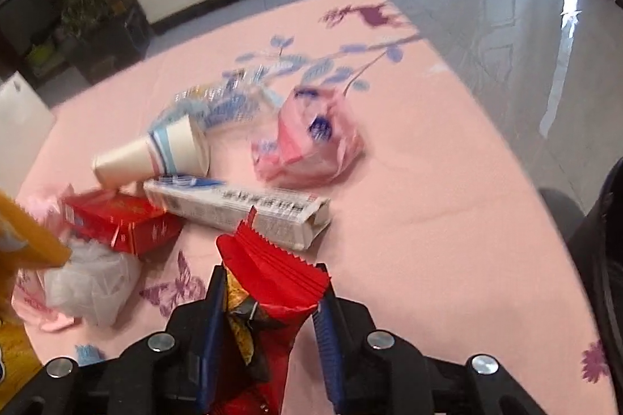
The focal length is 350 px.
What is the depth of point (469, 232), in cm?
20.2
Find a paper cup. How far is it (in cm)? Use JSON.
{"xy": [153, 160], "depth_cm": 26.8}
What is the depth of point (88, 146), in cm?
42.5
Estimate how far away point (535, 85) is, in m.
0.752
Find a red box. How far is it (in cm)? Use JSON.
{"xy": [125, 219], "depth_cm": 23.9}
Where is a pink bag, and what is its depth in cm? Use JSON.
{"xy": [312, 143], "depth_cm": 22.9}
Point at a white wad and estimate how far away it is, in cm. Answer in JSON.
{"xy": [91, 282], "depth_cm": 22.0}
